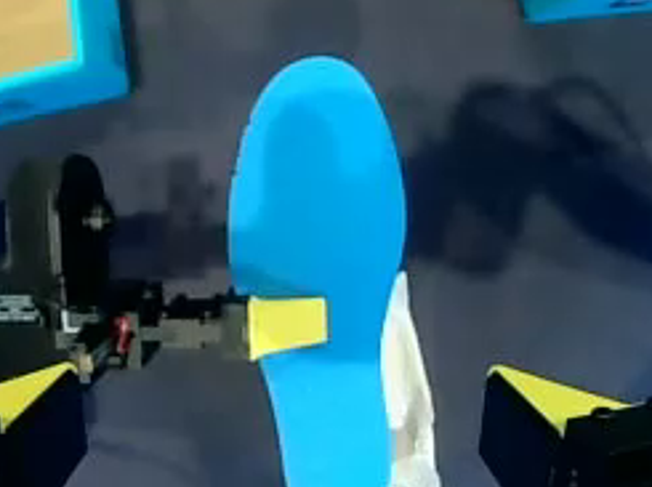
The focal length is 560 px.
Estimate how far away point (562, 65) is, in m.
0.535
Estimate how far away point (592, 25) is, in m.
0.534
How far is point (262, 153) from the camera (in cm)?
27.2
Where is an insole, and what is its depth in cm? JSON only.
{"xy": [315, 190], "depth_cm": 27.2}
